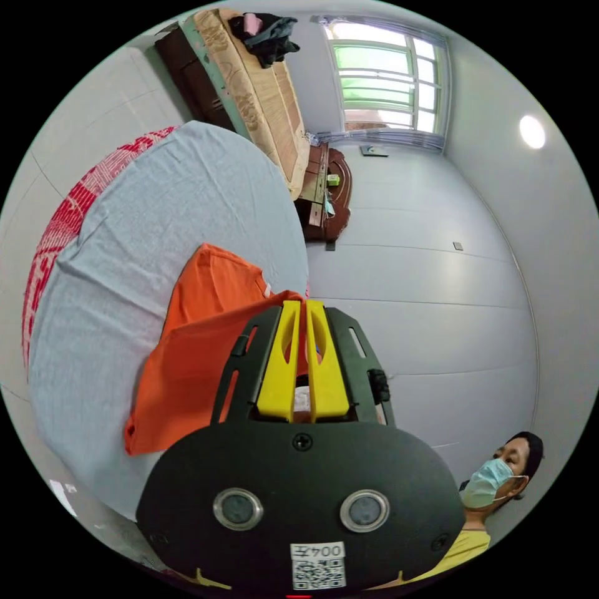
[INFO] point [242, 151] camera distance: 0.361m
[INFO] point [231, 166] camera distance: 0.335m
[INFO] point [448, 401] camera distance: 0.957m
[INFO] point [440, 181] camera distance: 1.808m
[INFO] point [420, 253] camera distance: 1.453m
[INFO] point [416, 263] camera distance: 1.424m
